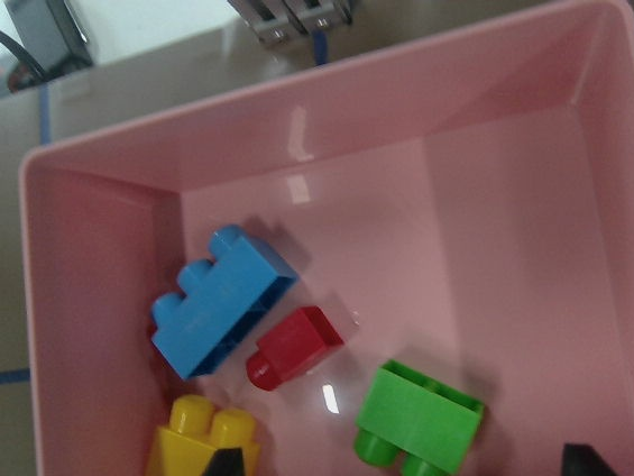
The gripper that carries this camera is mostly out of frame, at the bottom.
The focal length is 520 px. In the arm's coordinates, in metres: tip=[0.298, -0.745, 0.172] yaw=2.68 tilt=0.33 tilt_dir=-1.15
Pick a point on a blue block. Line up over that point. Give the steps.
Blue block: at (232, 291)
Where the gripper would land: (452, 388)
Error right in the image: about -0.129 m
Error up in the image: about 0.062 m
Image right, in the arm's axes = (cos(yaw), sin(yaw)) = (cos(2.68), sin(2.68)) = (-0.895, 0.445)
Image up, in the arm's axes = (-sin(yaw), cos(yaw)) = (-0.445, -0.895)
Move = error right * image right + error up * image up = -0.129 * (-0.895, 0.445) + 0.062 * (-0.445, -0.895) = (0.088, -0.113) m
Target = tip + move = (0.298, -0.745) + (0.088, -0.113) = (0.386, -0.858) m
Length of the move = sqrt(0.088^2 + (-0.113)^2) = 0.143 m
Lined up to begin with (within 0.02 m)? 0.143 >= 0.02, so no
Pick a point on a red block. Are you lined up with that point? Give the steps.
Red block: at (297, 342)
Where the gripper would land: (452, 388)
Error right in the image: about -0.092 m
Error up in the image: about 0.029 m
Image right, in the arm's axes = (cos(yaw), sin(yaw)) = (cos(2.68), sin(2.68)) = (-0.895, 0.445)
Image up, in the arm's axes = (-sin(yaw), cos(yaw)) = (-0.445, -0.895)
Move = error right * image right + error up * image up = -0.092 * (-0.895, 0.445) + 0.029 * (-0.445, -0.895) = (0.069, -0.067) m
Target = tip + move = (0.298, -0.745) + (0.069, -0.067) = (0.367, -0.812) m
Length of the move = sqrt(0.069^2 + (-0.067)^2) = 0.096 m
Lined up (within 0.02 m)? 0.096 >= 0.02, so no
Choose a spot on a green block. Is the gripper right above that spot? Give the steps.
Green block: at (412, 414)
Where the gripper would land: (452, 388)
Error right in the image: about -0.021 m
Error up in the image: about -0.012 m
Image right, in the arm's axes = (cos(yaw), sin(yaw)) = (cos(2.68), sin(2.68)) = (-0.895, 0.445)
Image up, in the arm's axes = (-sin(yaw), cos(yaw)) = (-0.445, -0.895)
Move = error right * image right + error up * image up = -0.021 * (-0.895, 0.445) + (-0.012) * (-0.445, -0.895) = (0.024, 0.001) m
Target = tip + move = (0.298, -0.745) + (0.024, 0.001) = (0.322, -0.744) m
Length of the move = sqrt(0.024^2 + 0.001^2) = 0.024 m
Lined up (within 0.02 m)? 0.024 >= 0.02, so no
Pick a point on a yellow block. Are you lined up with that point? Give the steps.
Yellow block: at (185, 444)
Where the gripper would land: (452, 388)
Error right in the image: about -0.167 m
Error up in the image: about -0.034 m
Image right, in the arm's axes = (cos(yaw), sin(yaw)) = (cos(2.68), sin(2.68)) = (-0.895, 0.445)
Image up, in the arm's axes = (-sin(yaw), cos(yaw)) = (-0.445, -0.895)
Move = error right * image right + error up * image up = -0.167 * (-0.895, 0.445) + (-0.034) * (-0.445, -0.895) = (0.165, -0.044) m
Target = tip + move = (0.298, -0.745) + (0.165, -0.044) = (0.463, -0.789) m
Length of the move = sqrt(0.165^2 + (-0.044)^2) = 0.171 m
Lined up (within 0.02 m)? 0.171 >= 0.02, so no
